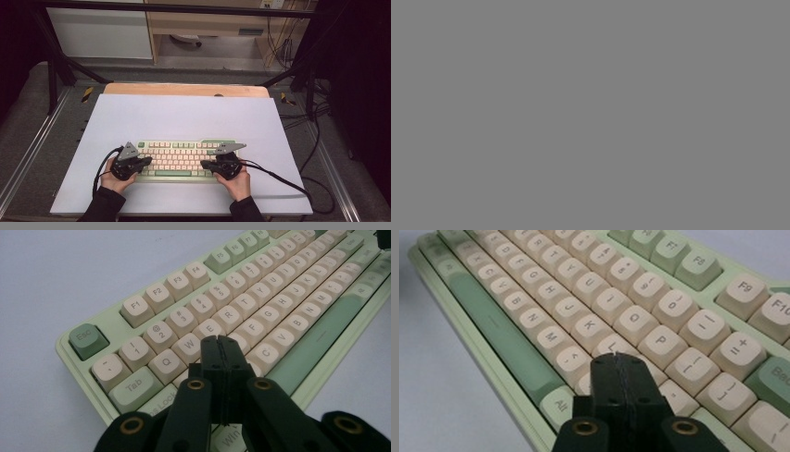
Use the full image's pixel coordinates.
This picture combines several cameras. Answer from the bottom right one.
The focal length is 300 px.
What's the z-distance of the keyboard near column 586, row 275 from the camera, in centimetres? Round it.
18 centimetres
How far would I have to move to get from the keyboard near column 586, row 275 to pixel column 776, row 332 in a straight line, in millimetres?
102 millimetres
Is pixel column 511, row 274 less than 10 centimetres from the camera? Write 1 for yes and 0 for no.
0
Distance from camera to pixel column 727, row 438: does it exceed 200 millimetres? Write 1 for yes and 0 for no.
0
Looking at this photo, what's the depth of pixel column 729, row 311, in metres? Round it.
0.15 metres
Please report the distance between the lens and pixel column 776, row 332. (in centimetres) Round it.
14 centimetres
